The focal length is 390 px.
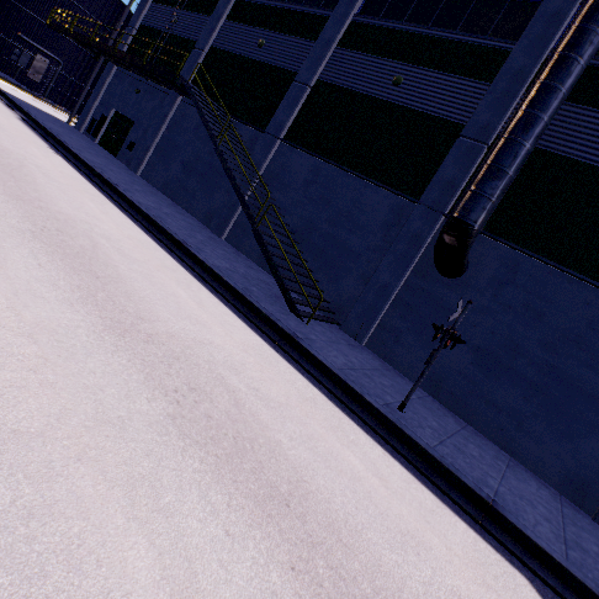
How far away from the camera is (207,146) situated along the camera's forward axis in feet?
62.0

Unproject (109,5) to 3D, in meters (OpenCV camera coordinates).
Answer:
(-18.81, -29.20, 37.74)

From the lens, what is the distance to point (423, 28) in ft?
44.8

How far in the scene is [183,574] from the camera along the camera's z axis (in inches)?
122

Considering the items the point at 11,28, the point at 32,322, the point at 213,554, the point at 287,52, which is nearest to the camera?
the point at 213,554

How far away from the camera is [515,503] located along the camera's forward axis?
24.6ft

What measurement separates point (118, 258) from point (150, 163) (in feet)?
48.3

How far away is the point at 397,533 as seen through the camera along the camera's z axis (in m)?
5.06

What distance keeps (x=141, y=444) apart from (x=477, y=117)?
12.9 meters

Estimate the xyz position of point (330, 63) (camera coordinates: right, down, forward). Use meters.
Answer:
(1.32, -9.86, 15.69)

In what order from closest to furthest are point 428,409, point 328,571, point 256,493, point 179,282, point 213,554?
point 213,554 < point 328,571 < point 256,493 < point 179,282 < point 428,409

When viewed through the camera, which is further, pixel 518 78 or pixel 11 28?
pixel 11 28

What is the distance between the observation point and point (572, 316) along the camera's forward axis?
10.1 m

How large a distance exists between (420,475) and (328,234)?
9320 millimetres

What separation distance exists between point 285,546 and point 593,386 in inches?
373

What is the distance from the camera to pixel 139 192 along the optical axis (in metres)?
16.3

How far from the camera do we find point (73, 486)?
3.25m

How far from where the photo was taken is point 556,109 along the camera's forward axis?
993cm

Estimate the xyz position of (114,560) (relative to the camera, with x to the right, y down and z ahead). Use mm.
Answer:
(-1273, 1785, 2921)

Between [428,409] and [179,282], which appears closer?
[179,282]

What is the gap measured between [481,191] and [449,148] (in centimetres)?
301

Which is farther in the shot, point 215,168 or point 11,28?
point 11,28

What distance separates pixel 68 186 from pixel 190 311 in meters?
6.98
